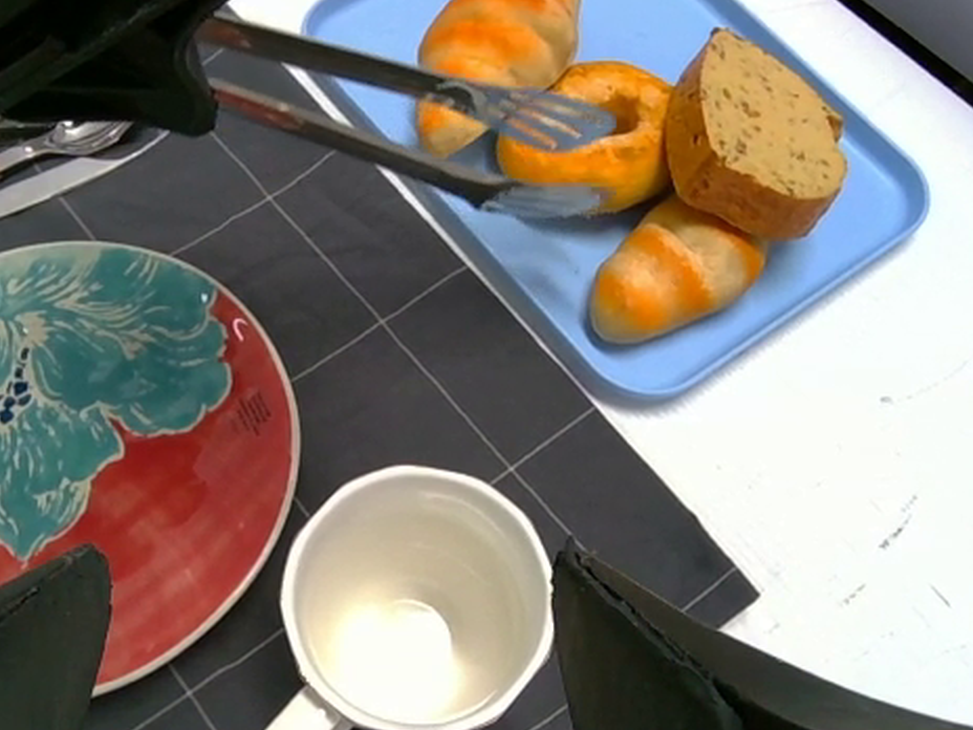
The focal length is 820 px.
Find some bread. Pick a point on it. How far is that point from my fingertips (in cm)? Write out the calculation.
Where the fingertips would meet: pixel (330, 567), depth ≈ 14.9 cm
Bread: pixel (749, 137), depth ≈ 36.8 cm
Ahead = object depth − fingertip depth = 36.8 − 14.9 = 21.9 cm
Right of the fingertips ≈ 18.0 cm
Down from the fingertips ≈ -17.0 cm
Distance = √(ahead² + right² + down²) = √(21.9² + 18.0² + (-17.0)²) = 33.1 cm
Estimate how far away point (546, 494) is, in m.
0.38
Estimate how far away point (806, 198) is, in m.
0.36
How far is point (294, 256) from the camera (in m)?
0.42
